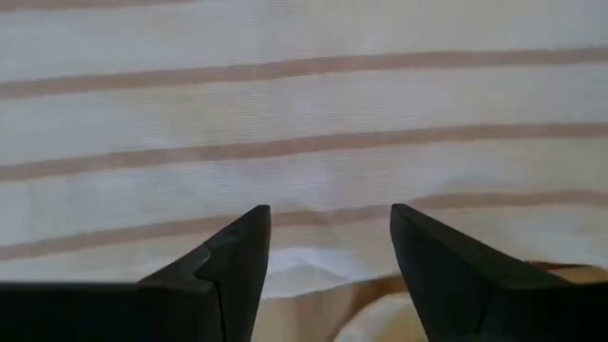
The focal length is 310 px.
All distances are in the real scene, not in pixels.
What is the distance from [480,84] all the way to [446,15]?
0.109 feet

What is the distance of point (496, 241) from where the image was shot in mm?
145

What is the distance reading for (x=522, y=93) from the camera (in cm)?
13.8

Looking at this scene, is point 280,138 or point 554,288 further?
point 280,138

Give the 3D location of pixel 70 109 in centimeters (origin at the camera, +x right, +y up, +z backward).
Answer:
(-9.5, 2.5, -12.5)

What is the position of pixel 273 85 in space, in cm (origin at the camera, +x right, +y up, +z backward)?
(-1.3, 3.6, -13.0)

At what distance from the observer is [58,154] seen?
0.416ft

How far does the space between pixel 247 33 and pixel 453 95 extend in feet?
0.30

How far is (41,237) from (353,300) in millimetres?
140

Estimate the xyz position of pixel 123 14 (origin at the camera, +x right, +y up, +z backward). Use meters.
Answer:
(-0.071, 0.062, -0.122)

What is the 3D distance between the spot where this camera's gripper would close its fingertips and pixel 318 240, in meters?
0.03

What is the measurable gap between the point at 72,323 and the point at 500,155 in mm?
159

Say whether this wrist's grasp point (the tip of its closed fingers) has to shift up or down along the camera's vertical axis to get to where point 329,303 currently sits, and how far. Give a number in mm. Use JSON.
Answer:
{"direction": "down", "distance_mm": 44}

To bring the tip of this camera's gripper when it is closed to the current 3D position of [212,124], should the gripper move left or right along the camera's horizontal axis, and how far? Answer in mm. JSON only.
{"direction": "left", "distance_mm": 49}

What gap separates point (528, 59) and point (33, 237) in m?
0.23

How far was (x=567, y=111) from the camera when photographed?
0.463 ft

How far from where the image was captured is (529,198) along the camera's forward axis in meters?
0.14

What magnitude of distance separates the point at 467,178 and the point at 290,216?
8.3cm

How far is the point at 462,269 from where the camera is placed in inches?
2.68

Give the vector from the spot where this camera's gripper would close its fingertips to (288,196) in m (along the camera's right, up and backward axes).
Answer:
(-0.017, 0.007, -0.027)

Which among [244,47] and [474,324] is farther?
[244,47]

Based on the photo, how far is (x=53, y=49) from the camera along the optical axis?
4.78 inches

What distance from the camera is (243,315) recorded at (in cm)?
7.4

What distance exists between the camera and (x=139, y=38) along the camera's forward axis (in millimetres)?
123

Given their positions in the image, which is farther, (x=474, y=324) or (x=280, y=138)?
(x=280, y=138)
